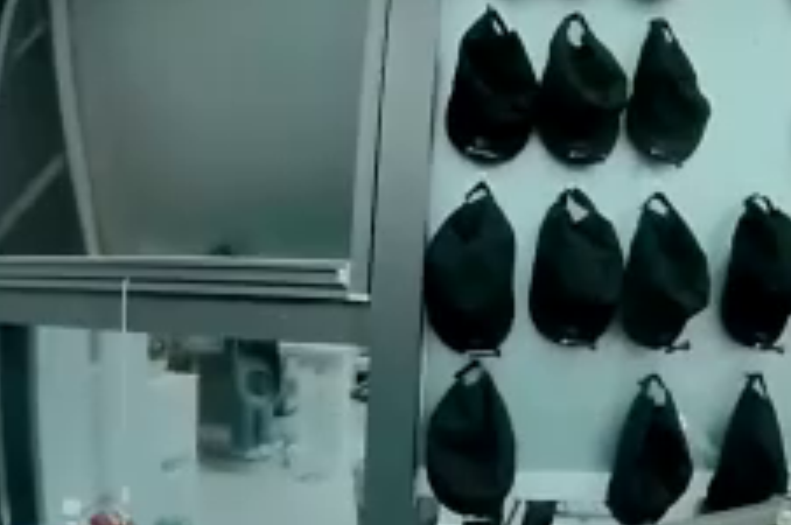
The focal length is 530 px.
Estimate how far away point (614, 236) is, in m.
0.806
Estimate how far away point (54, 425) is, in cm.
108.5
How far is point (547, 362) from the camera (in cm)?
87.7
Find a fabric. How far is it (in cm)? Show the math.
Pixel: (470, 253)
Edges: (469, 190), (469, 351)
Span in pixels = 351 - 190 = 161 px
Physical span ≈ 25.6 cm
Distance from the camera = focal length * physical span / span in pixels = 530 * 25.6 / 161 = 84.3 cm
